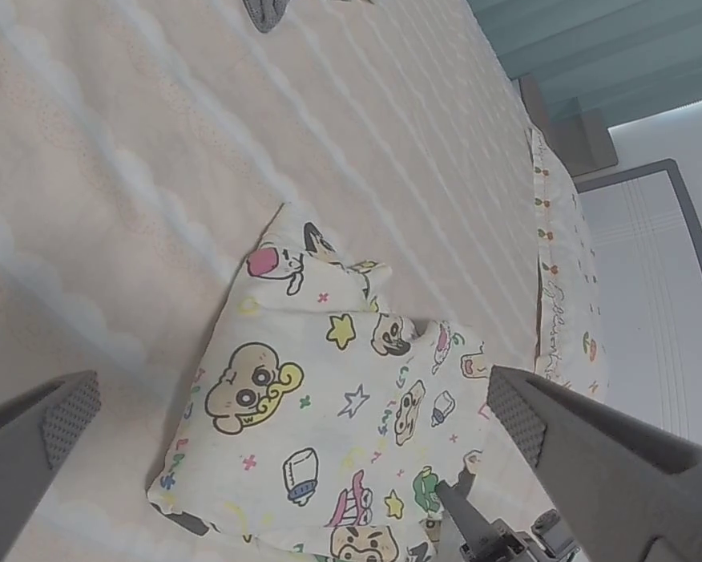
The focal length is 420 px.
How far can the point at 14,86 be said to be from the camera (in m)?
0.140

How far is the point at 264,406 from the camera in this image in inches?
8.00

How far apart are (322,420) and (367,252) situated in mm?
173

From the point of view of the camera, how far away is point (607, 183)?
55.65 inches

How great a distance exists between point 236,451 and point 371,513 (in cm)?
13.0

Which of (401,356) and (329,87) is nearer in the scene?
(401,356)

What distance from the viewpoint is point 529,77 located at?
1.481 meters

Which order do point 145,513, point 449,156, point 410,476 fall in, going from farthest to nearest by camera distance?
1. point 449,156
2. point 410,476
3. point 145,513

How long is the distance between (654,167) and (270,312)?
164.5 cm

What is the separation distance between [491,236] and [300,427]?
0.552m

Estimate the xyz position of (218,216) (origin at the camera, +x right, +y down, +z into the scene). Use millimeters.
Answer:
(-79, -37, 240)

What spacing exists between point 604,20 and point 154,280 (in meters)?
1.681

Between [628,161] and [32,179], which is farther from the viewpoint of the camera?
[628,161]

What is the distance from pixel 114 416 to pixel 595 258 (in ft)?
4.678

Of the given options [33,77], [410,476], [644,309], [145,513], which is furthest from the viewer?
[644,309]

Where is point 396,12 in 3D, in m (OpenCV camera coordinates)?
(0.077, -0.382, 0.522)

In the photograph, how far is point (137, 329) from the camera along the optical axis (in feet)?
0.633

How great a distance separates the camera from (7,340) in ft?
0.464

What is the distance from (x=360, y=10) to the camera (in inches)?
16.98

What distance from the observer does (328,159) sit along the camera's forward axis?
33.7 cm

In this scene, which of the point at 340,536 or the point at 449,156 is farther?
the point at 449,156

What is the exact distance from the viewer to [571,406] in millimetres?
77

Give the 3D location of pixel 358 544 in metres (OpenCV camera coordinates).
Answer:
(0.010, 0.192, 0.290)
